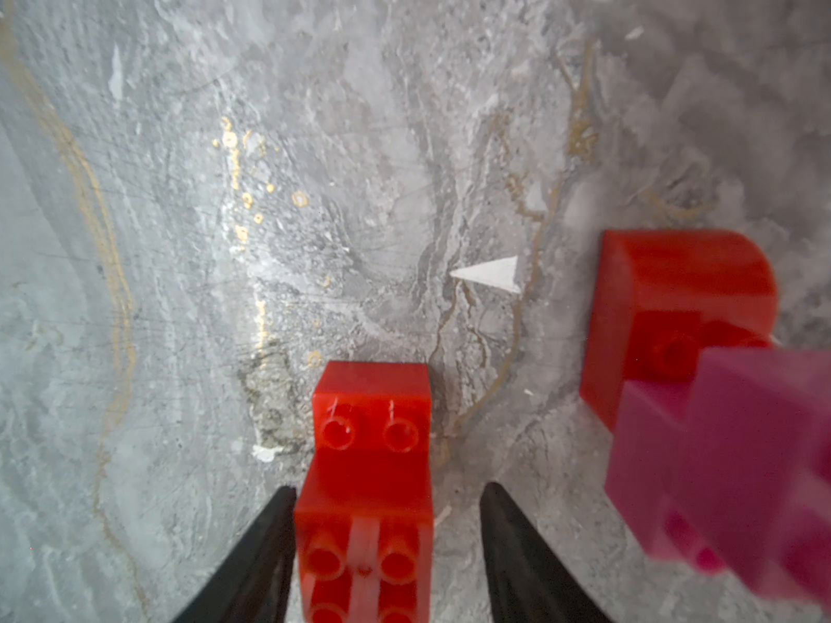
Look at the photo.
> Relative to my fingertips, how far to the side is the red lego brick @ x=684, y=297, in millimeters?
Right 66 millimeters.
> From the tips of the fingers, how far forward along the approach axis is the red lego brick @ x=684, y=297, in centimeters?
About 1.0 centimeters.
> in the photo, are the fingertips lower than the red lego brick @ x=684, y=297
Yes.
